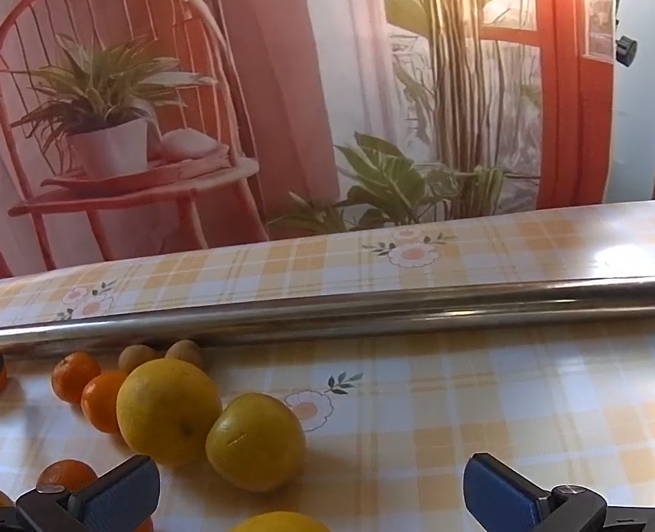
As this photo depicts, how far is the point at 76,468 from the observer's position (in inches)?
8.66

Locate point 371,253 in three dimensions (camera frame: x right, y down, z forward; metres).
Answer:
(0.034, -0.010, 0.396)

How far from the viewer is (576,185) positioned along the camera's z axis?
2.078 ft

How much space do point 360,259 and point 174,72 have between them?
42.2cm

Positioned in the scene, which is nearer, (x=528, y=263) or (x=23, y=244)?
(x=528, y=263)

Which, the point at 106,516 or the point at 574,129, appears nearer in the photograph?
the point at 106,516

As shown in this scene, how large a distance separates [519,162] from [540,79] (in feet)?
0.39

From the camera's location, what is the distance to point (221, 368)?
1.004ft

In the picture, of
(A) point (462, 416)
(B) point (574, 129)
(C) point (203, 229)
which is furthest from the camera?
(C) point (203, 229)

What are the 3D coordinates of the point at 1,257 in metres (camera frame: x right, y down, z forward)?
(-0.615, -0.037, 0.820)

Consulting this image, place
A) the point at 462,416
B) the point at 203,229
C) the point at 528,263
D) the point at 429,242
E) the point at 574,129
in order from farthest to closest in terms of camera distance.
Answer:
the point at 203,229, the point at 574,129, the point at 429,242, the point at 528,263, the point at 462,416

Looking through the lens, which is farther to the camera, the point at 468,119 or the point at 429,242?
the point at 468,119

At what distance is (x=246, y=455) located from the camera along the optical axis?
0.686 ft

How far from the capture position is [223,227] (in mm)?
760

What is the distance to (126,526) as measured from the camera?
9.8cm

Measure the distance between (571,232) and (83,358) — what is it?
377 mm

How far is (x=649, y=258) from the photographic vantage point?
0.34m

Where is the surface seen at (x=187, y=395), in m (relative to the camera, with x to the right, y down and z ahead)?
(-0.066, 0.060, 0.229)

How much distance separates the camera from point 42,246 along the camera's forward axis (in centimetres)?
81.5

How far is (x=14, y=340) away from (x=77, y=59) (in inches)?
18.40

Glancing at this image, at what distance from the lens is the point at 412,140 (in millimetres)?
654

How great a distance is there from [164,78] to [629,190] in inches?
26.34

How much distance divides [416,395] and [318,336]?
0.07 m
